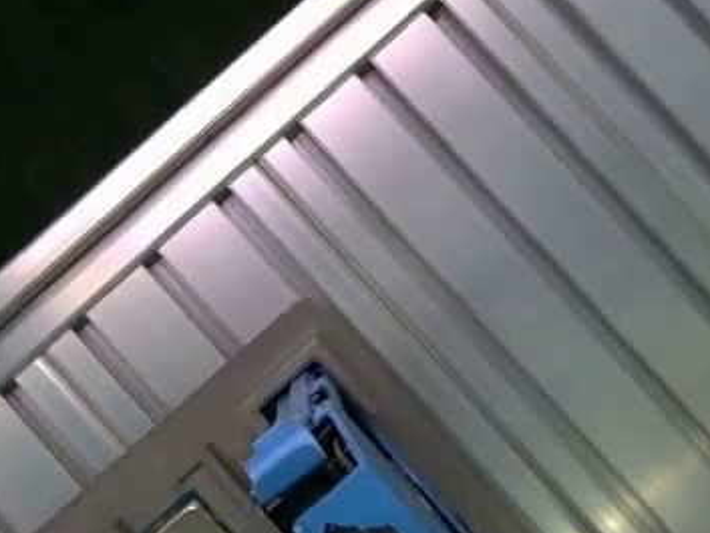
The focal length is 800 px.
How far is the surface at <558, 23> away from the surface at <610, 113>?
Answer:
Around 0.044 meters
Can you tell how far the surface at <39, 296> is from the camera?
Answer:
Around 0.326 meters
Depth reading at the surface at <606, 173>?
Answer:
Around 0.336 meters
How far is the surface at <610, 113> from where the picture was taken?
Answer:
Around 0.337 meters
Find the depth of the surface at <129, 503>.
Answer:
Around 0.316 meters
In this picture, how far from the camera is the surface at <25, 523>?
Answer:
Around 0.322 meters
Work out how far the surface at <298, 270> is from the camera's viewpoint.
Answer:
Around 0.330 meters
